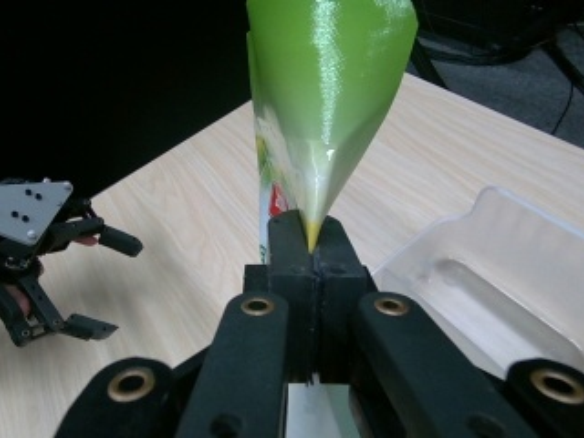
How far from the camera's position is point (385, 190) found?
1.362ft

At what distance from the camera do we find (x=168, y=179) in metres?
0.492

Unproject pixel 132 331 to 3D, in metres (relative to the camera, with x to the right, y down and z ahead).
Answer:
(-0.154, 0.108, 0.370)

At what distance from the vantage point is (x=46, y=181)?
0.936 ft

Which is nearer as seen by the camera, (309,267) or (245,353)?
(245,353)

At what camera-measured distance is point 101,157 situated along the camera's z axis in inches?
25.55

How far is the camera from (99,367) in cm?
35.2

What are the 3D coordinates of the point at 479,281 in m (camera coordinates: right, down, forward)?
(0.152, 0.052, 0.334)

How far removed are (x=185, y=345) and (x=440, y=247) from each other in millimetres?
238

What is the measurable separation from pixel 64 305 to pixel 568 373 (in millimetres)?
450

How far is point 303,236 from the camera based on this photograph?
0.317ft

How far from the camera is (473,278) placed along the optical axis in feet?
1.102

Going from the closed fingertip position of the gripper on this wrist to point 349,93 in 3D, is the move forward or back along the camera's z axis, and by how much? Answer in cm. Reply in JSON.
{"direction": "back", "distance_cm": 2.5}

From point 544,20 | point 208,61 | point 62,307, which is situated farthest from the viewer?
point 544,20

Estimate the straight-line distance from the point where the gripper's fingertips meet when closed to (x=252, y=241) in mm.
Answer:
297

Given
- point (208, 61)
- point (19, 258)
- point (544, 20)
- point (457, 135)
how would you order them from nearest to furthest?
point (19, 258), point (457, 135), point (208, 61), point (544, 20)

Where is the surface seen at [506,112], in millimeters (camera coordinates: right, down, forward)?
(683, -342, 1311)

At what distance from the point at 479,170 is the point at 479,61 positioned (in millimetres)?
1256

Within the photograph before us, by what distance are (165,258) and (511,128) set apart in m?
0.394

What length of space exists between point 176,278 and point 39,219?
6.16 inches

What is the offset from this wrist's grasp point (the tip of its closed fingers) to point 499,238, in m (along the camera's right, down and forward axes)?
(0.153, 0.006, 0.192)

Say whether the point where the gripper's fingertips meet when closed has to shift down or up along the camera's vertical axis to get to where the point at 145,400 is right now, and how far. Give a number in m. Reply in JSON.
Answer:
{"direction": "down", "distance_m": 0.017}

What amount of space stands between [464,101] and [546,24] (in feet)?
3.895

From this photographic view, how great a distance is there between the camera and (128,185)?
19.84 inches

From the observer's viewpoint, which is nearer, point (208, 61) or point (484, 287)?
point (484, 287)

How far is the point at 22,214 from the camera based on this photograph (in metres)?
0.260
